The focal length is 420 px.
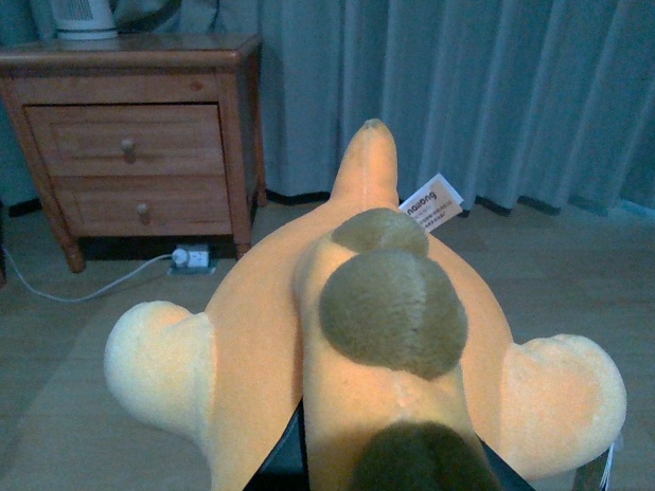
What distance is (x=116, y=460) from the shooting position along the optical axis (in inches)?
24.82

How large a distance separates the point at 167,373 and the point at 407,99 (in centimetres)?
123.7

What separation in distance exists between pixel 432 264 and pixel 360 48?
1.23m

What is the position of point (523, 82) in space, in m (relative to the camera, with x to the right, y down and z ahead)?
(0.533, -0.447, 1.151)

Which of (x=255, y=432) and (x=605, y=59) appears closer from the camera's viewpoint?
(x=255, y=432)

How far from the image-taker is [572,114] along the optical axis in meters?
1.23

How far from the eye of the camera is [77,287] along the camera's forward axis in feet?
3.21

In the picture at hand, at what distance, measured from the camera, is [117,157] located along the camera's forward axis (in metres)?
0.89

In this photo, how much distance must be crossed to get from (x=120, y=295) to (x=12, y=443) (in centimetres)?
35.8

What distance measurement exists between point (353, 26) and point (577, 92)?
0.66 metres

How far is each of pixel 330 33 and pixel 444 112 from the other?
0.39 metres

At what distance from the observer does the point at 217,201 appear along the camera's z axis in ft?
3.10

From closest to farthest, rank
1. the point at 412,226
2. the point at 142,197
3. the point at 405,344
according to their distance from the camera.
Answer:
the point at 405,344 → the point at 412,226 → the point at 142,197

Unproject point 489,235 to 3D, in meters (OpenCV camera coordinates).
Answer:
(0.438, -0.027, 1.145)

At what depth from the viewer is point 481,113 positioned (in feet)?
3.90

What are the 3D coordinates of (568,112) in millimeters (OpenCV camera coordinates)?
(703, -388, 1229)

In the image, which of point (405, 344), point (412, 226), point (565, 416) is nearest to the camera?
point (405, 344)

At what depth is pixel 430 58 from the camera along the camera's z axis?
1.18m

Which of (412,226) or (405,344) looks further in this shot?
(412,226)

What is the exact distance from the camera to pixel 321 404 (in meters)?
0.07

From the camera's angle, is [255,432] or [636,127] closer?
[255,432]

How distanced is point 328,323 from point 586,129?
1443 millimetres

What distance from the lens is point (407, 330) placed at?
0.212 ft
